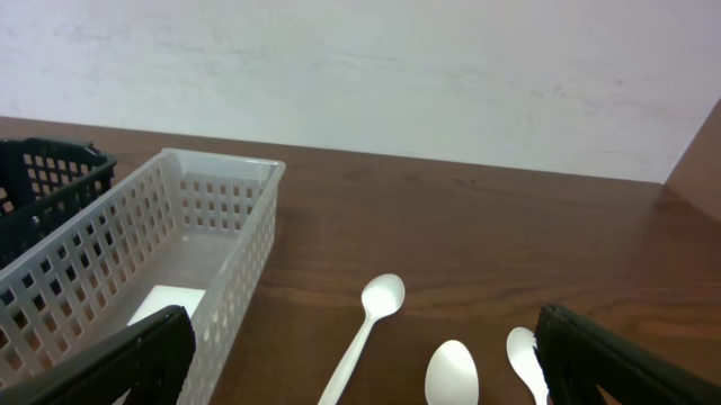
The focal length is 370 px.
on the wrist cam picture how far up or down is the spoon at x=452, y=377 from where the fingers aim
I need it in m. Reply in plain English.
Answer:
Nudge it 0.158 m down.
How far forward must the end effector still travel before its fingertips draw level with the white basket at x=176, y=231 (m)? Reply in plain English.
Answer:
I'd say 0.261 m.
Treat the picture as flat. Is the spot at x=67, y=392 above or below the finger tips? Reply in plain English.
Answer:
The spot at x=67, y=392 appears below the finger tips in the picture.
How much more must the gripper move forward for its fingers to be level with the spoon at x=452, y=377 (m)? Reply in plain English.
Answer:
It's 0.118 m.
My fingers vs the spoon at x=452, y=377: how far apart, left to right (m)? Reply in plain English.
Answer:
0.069 m to the right, approximately.
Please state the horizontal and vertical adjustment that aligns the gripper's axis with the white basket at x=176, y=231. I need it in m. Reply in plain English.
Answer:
It's 0.191 m to the left and 0.117 m down in the gripper's frame.
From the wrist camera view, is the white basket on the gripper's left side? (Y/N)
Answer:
Y
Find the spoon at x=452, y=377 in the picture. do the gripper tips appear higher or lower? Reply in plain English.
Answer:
The gripper tips are higher in the picture.
